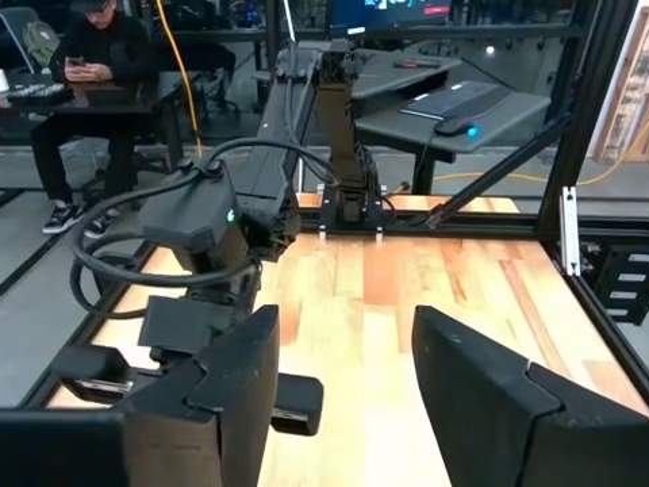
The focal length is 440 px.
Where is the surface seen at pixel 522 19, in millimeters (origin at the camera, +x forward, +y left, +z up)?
(3221, -1428, 1618)

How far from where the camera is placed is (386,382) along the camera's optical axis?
548mm

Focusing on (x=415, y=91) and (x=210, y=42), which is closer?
(x=415, y=91)

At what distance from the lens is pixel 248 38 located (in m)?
3.25

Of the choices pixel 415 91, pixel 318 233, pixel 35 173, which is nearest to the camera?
pixel 318 233

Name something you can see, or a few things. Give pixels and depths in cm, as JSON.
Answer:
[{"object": "seated person", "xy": [96, 56], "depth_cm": 232.6}]

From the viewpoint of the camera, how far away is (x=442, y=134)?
1145mm

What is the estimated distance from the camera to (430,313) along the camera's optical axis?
101 millimetres

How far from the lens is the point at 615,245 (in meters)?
0.82

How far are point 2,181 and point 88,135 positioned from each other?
3.969 ft

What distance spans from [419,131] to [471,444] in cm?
116.0

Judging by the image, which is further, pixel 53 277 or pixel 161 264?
pixel 53 277

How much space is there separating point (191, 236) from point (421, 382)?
20.7cm

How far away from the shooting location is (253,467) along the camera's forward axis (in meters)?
0.08

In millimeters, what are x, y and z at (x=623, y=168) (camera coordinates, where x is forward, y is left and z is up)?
(3197, -2129, 535)

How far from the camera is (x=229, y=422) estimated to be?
0.201 feet

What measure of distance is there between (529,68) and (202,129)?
2.57 meters

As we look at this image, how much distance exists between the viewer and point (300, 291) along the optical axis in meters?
0.70
